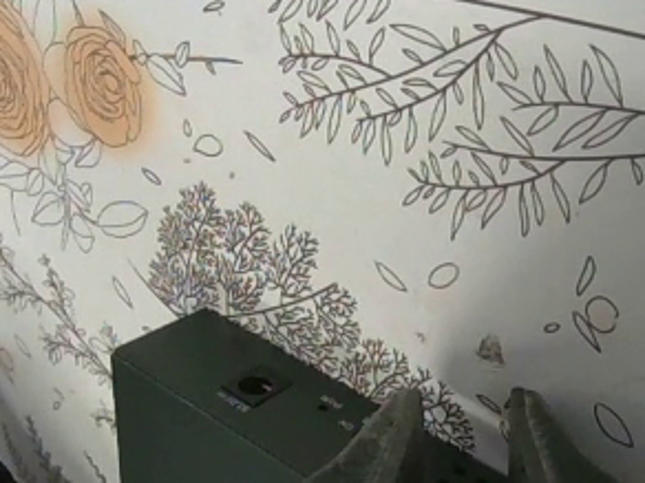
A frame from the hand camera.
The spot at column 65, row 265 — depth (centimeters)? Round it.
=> Approximately 24 centimeters.
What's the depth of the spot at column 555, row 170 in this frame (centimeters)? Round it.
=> Its depth is about 13 centimeters.
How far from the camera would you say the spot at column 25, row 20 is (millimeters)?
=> It's 212 millimeters away.
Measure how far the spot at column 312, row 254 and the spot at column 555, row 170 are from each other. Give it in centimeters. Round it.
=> The distance is about 6 centimeters.
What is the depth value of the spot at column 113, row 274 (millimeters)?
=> Looks like 221 millimeters.
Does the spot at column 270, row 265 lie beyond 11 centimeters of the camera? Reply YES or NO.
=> YES
